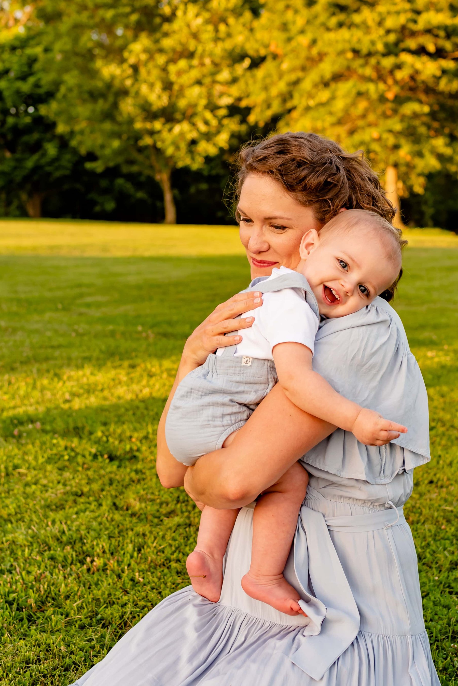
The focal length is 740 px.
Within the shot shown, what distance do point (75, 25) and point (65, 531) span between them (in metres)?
33.2

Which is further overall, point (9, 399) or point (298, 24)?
point (298, 24)

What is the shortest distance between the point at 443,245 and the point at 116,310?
1433 centimetres

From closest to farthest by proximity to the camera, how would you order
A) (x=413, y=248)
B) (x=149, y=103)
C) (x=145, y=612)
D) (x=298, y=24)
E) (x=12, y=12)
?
(x=145, y=612) < (x=413, y=248) < (x=298, y=24) < (x=149, y=103) < (x=12, y=12)

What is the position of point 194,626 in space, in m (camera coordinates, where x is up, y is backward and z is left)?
(-0.83, -2.11, 0.10)

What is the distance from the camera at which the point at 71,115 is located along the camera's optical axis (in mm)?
32886

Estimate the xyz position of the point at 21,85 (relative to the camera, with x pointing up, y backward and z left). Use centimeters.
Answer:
(1211, -3570, 975)

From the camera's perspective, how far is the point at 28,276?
1354 centimetres

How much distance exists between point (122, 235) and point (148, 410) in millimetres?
18398

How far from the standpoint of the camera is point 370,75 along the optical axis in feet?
80.6

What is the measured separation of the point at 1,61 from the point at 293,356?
1541 inches

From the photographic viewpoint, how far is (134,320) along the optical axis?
9528mm

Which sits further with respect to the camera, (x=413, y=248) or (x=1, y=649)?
(x=413, y=248)

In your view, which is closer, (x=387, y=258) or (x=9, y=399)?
(x=387, y=258)

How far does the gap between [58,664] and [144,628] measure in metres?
0.71

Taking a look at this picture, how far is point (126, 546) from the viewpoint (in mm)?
3586

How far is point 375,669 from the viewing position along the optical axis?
76.9 inches

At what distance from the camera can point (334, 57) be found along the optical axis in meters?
24.3

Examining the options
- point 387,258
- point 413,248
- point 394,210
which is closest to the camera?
point 387,258

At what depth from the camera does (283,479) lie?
194 centimetres

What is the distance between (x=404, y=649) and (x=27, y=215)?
38.3m

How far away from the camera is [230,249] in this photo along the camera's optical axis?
19.7 m

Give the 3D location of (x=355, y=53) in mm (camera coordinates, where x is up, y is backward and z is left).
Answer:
(9739, -25269, -4278)
